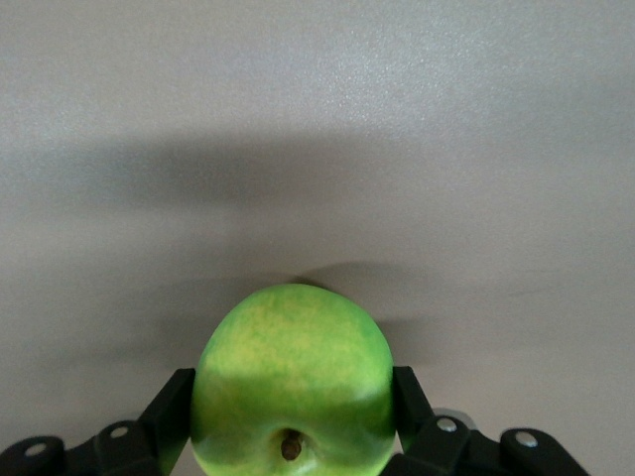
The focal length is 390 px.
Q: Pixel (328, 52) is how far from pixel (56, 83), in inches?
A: 4.4 in
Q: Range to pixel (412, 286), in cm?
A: 18.0 cm
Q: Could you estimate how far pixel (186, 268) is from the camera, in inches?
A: 7.0 in
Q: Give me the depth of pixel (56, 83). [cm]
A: 15.5 cm
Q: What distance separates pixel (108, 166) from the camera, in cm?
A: 16.4 cm
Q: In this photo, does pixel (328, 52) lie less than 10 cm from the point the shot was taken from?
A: no
